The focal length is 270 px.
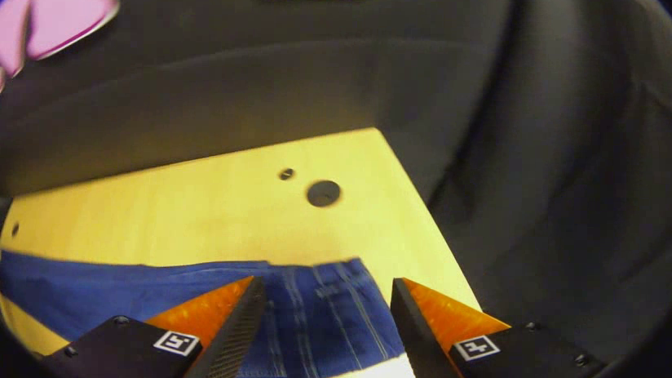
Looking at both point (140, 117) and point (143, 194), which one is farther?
point (143, 194)

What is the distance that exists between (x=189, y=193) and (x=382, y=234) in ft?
1.064

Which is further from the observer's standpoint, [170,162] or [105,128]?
[170,162]

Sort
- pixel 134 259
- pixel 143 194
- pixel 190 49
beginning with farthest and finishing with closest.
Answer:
pixel 143 194
pixel 134 259
pixel 190 49

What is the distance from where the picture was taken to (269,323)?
0.240 meters

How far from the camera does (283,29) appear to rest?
0.824ft

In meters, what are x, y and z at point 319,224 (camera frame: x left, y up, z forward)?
(0.024, -0.058, 0.372)

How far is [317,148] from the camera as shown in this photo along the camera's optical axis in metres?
0.489

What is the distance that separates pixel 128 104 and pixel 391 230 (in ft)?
1.403

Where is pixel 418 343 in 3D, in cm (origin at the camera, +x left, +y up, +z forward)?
(-3.7, -7.8, 9.3)

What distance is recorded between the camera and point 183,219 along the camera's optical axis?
35.9 centimetres

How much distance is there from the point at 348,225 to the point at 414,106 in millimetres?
290

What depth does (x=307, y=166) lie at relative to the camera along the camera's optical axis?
456 millimetres

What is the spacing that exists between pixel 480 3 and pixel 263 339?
1.941 feet

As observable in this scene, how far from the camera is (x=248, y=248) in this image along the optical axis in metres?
0.334

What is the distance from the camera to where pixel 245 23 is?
226 mm

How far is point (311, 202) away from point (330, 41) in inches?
10.46

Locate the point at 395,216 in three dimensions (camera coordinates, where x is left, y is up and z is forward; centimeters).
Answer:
(-8.9, -4.8, 38.4)

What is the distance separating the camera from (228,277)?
0.285 m

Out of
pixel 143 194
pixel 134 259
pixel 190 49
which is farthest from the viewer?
pixel 143 194

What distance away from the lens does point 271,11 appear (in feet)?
0.732

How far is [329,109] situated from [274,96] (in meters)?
0.107

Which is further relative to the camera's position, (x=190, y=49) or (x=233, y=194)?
(x=233, y=194)
